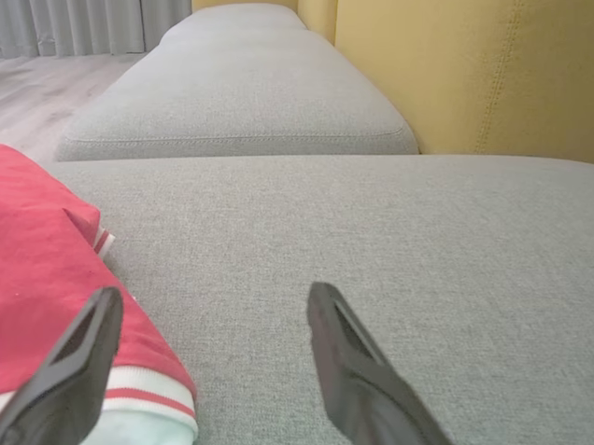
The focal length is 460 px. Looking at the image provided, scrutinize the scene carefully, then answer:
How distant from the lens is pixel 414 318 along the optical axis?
0.838 ft

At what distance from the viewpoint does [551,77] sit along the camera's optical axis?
2.014 feet

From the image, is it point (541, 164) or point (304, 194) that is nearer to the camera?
point (304, 194)

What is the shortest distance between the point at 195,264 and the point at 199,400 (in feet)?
0.330

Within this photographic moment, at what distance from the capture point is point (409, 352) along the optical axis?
235 millimetres

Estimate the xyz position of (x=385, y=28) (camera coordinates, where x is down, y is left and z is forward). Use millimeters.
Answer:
(-390, -171, 1010)

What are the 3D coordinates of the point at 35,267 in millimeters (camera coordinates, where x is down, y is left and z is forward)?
(20, 118, 191)

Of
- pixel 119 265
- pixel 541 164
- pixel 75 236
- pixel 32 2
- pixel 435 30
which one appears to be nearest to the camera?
pixel 75 236

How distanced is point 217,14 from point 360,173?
6.467 ft

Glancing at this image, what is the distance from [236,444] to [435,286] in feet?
0.497

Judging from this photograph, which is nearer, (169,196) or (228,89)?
(169,196)

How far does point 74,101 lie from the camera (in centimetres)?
226.6

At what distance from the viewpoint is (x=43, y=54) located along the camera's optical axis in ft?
11.512

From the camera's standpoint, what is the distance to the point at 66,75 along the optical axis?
9.350ft

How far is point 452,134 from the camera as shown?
0.701 m

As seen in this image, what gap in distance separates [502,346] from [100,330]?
0.703ft

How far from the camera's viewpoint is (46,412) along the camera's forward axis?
0.220ft

